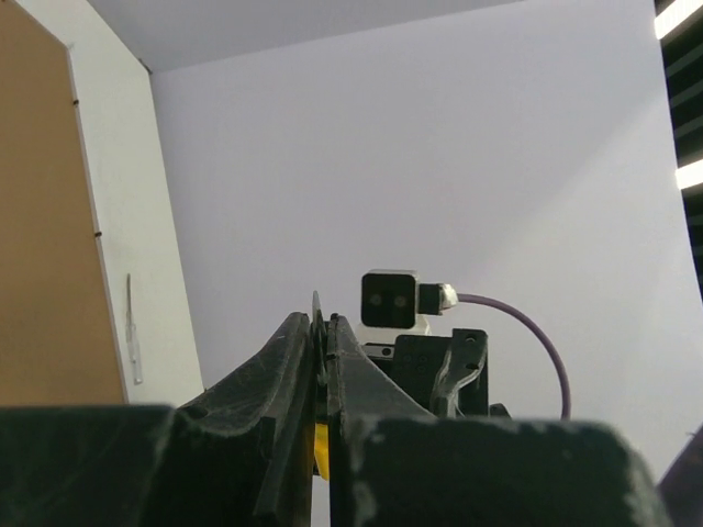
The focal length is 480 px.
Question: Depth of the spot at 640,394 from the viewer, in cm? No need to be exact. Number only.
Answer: 82

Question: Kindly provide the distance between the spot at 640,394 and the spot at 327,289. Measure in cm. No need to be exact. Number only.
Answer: 56

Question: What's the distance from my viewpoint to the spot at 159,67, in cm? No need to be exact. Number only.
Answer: 86

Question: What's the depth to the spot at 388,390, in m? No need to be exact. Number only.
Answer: 0.09

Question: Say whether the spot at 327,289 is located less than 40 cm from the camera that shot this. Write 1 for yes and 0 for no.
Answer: 0

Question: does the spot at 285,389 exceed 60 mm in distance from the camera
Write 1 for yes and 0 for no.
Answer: 1

